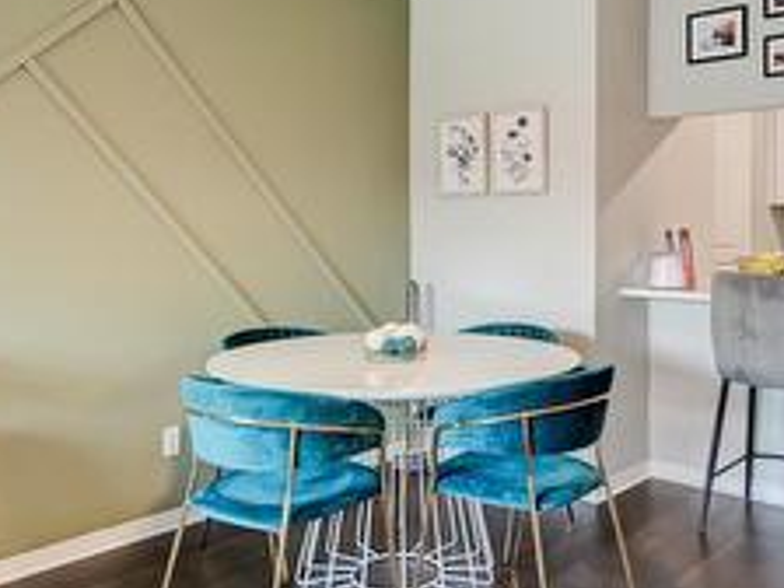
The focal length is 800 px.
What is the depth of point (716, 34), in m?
3.646
